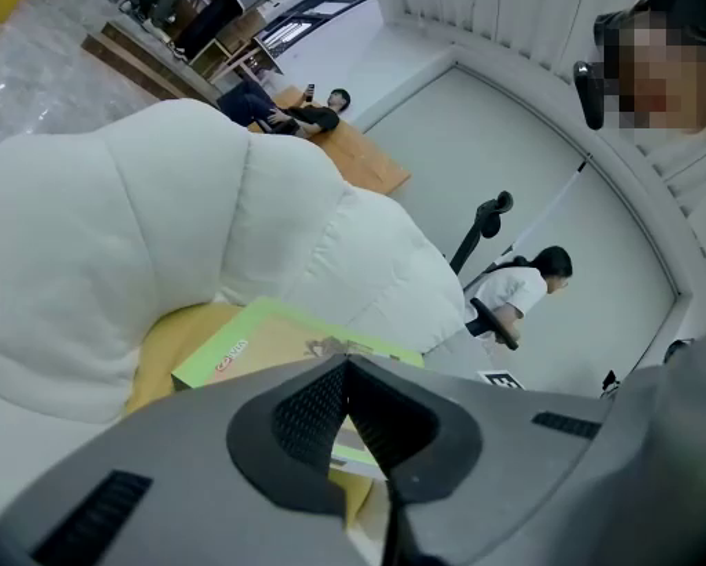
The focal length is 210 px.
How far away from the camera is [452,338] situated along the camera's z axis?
0.435 meters

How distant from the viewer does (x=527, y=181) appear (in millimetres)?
1263

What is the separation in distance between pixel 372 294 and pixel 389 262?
0.236 ft

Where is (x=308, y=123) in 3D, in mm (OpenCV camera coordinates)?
(-349, -1248, 1330)

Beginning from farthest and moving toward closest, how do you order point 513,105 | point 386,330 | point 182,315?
point 513,105
point 386,330
point 182,315

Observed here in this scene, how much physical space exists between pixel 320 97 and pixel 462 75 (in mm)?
1535

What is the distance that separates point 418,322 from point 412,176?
5.006ft

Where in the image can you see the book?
[272, 344]

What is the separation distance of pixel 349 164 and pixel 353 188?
4.101 ft

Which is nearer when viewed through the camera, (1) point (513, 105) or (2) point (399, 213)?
(2) point (399, 213)

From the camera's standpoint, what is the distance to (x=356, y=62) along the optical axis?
5.026 feet

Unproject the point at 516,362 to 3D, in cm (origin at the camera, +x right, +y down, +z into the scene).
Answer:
(116.8, 60.3, 127.7)

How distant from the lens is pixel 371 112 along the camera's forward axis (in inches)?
59.41

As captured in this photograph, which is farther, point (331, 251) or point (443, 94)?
point (443, 94)

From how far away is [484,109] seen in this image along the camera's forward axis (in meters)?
1.339

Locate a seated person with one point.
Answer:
(521, 289)

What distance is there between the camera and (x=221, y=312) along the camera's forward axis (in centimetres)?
25.5

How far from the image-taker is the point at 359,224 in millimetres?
395

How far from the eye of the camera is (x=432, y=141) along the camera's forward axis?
1489 mm
